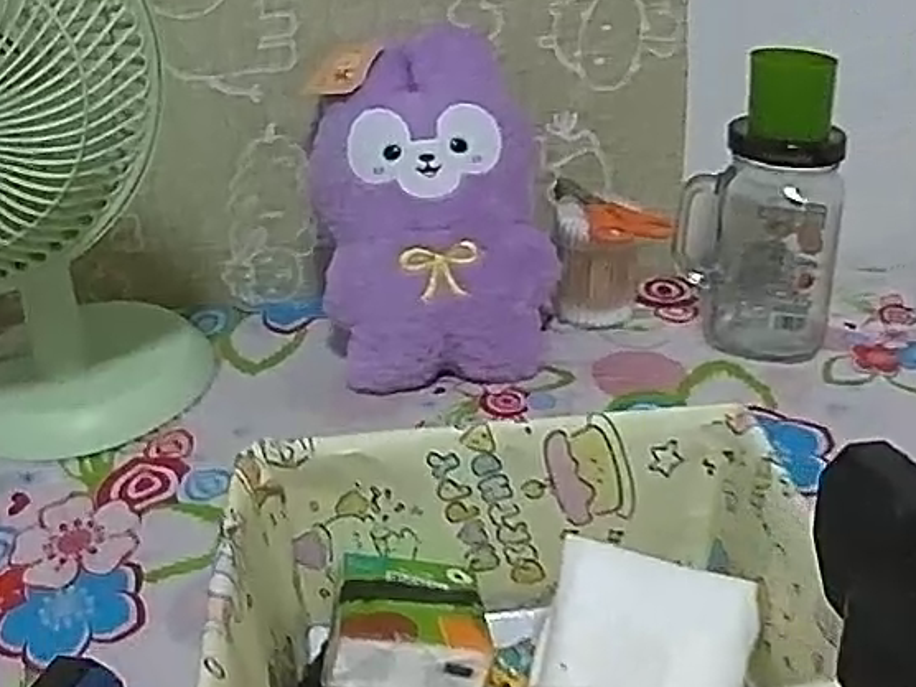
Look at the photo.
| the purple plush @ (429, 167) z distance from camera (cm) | 57.6 |
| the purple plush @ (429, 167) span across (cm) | 12.5 |
